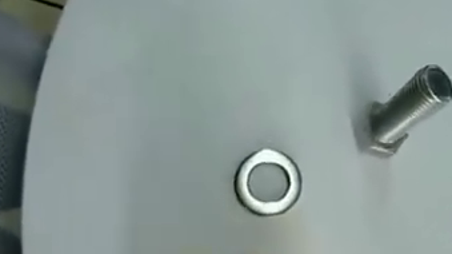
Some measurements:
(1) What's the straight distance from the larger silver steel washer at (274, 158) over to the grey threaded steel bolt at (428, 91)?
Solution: My estimate is 0.085 m.
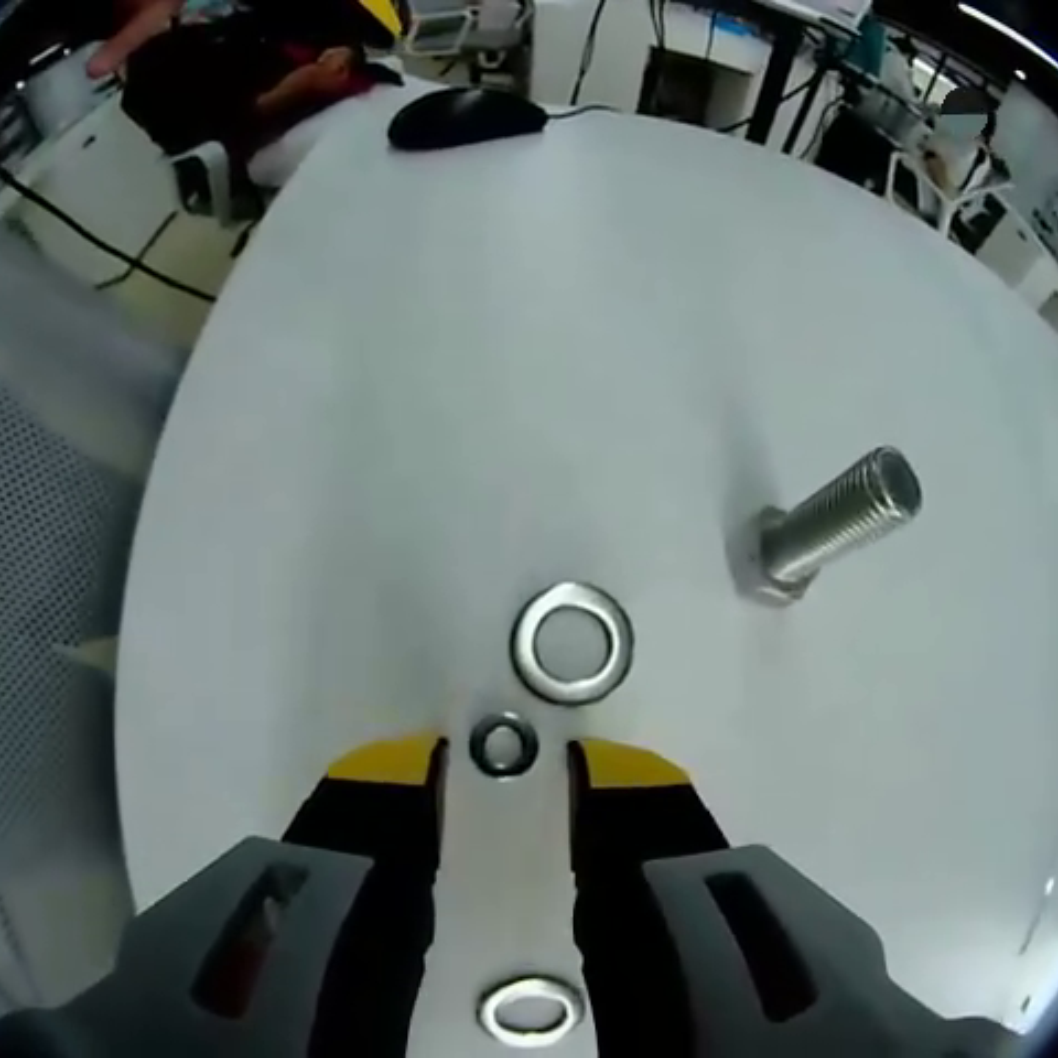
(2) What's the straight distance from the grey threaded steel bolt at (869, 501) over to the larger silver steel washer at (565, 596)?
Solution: My estimate is 0.086 m.
